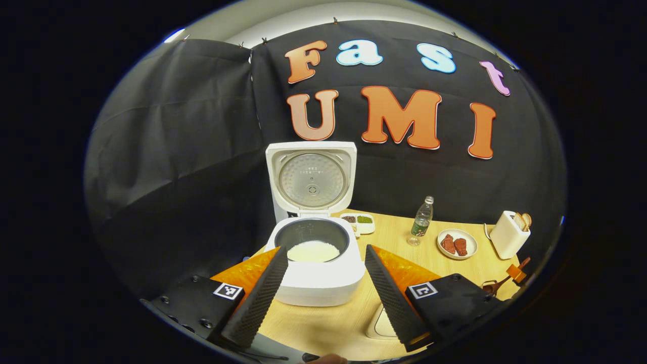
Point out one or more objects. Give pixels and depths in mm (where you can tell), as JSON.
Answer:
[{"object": "counter", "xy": [404, 253], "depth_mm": 493}, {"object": "small divided dish", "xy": [358, 221], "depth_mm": 731}, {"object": "plastic bottle", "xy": [421, 221], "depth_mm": 478}, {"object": "white toaster", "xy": [507, 233]}, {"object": "rice cooker", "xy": [316, 253], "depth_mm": 490}]

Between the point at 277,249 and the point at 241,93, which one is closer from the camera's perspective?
the point at 277,249

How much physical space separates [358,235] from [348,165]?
0.361 meters

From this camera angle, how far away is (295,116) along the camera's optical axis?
0.875 m

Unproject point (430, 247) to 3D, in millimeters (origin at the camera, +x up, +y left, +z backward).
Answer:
(-286, -421, -491)

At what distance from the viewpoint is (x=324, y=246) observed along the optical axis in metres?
0.514

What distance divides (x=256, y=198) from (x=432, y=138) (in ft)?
3.571

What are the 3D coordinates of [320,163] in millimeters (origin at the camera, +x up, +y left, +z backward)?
(64, 11, -435)

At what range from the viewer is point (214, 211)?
0.689m

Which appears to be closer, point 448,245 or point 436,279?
point 436,279

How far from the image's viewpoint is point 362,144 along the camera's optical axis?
730 millimetres

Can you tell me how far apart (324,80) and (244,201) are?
3.047 ft

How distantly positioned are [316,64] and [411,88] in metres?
0.527

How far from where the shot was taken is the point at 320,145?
39.8 centimetres

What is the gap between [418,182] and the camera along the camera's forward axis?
0.661 meters

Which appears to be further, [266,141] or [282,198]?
[266,141]

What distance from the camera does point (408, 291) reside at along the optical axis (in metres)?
0.062

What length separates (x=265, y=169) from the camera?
3.500ft
